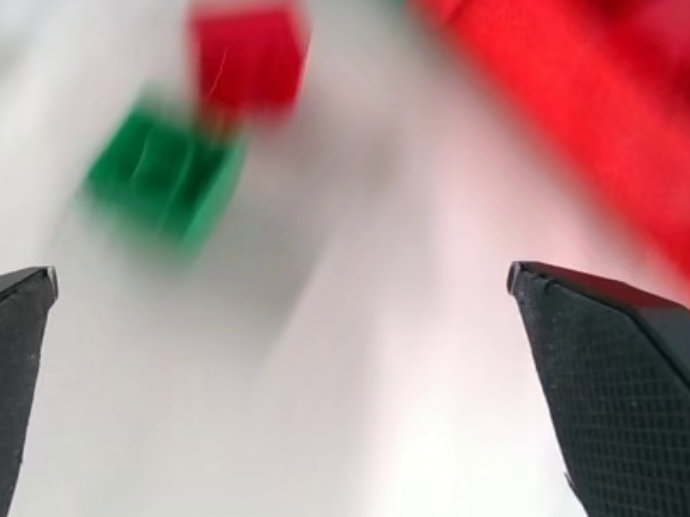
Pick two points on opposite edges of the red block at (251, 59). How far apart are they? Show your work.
True size ≈ 3.0 cm
Edges: (194, 64), (304, 56)
Size in the image = √((304 - 194)² + (64 - 56)²) = 110 px
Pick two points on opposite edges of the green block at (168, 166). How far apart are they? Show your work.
True size ≈ 3.0 cm
Edges: (138, 225), (191, 124)
Size in the image = √((191 - 138)² + (225 - 124)²) = 114 px
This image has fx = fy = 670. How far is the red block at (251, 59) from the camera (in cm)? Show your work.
Depth = focal length × true size / size in the image = 670 × 3.0 / 110 = 18.3 cm
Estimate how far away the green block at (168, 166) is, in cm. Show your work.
Depth = focal length × true size / size in the image = 670 × 3.0 / 114 = 17.6 cm
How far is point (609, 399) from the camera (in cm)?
7.7
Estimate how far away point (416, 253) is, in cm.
19.4
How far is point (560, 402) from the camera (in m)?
0.090
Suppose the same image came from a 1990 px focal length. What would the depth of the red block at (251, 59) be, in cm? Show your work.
Depth = focal length × true size / size in the image = 1990 × 3.0 / 110 = 54.3 cm
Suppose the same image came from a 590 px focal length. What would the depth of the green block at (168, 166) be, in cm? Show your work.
Depth = focal length × true size / size in the image = 590 × 3.0 / 114 = 15.5 cm
